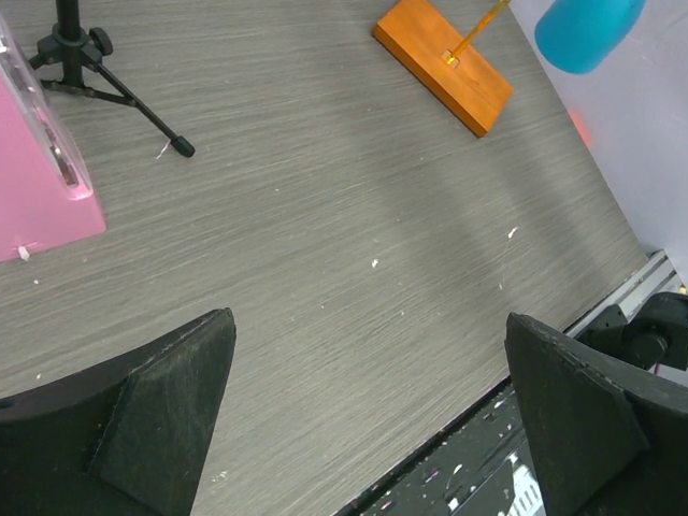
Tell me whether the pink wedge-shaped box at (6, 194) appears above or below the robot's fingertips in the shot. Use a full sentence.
The pink wedge-shaped box at (6, 194) appears above the robot's fingertips in the shot.
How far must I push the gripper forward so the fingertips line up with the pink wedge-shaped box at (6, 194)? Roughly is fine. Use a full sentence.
The pink wedge-shaped box at (6, 194) lies ahead of the gripper tips, along the gripper axis, by 14 centimetres.
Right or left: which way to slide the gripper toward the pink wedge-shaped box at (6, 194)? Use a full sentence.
From the hand's current position, the pink wedge-shaped box at (6, 194) is to the left.
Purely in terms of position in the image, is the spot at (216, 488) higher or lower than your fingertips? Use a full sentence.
The spot at (216, 488) is lower in the image.
